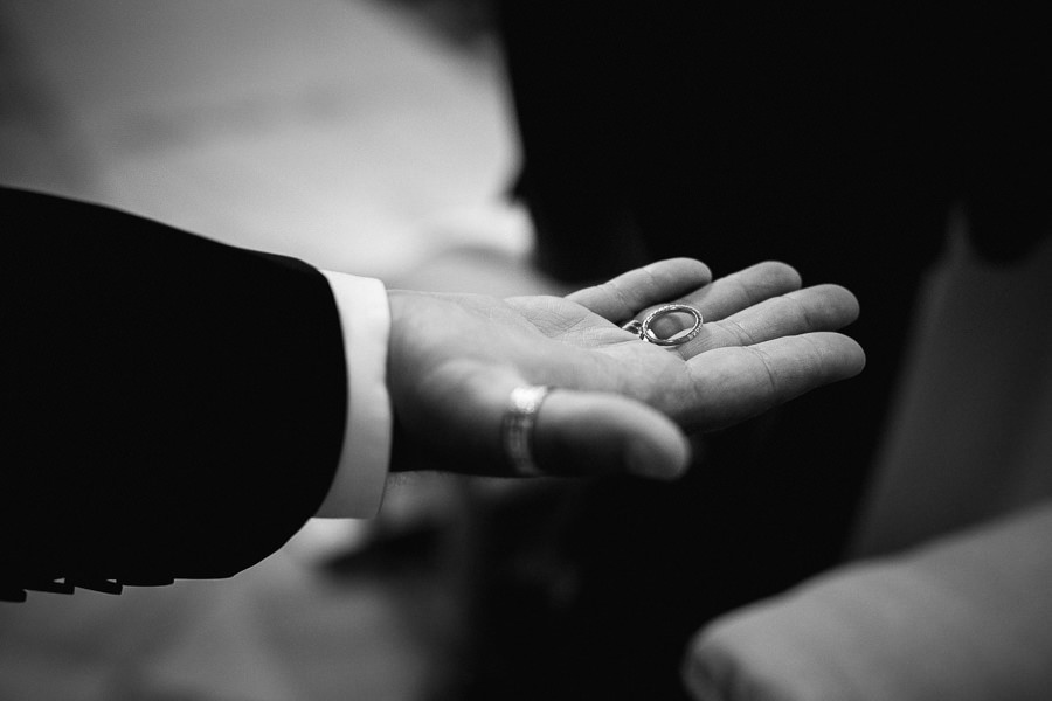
So how far is the white shirt cuff at [361, 398] from the ring on palm at [659, 314]?
A. 25.8 centimeters
B. 5.6 centimeters
C. 12.0 centimeters
Answer:
C. 12.0 centimeters
So how far is point [766, 327] from the gold wedding band at [523, 427]?
A. 22.2 centimeters
B. 11.0 centimeters
C. 44.7 centimeters
Answer:
B. 11.0 centimeters
So how far is point [968, 214] from point [928, 125]?
A. 2.5 centimeters
B. 4.9 centimeters
Answer:
B. 4.9 centimeters
Tell me which of the gold wedding band at [523, 427] and the ring on palm at [659, 314] sits nearer to the lens.
A. the gold wedding band
B. the ring on palm
Answer:
A. the gold wedding band
Need the closer of the white shirt cuff and point [968, 214] to the camera.
A. point [968, 214]
B. the white shirt cuff
Answer:
B. the white shirt cuff
depth from camera for point [1016, 178]
A. 23.4 centimeters
B. 56.3 centimeters
C. 36.3 centimeters
Answer:
C. 36.3 centimeters
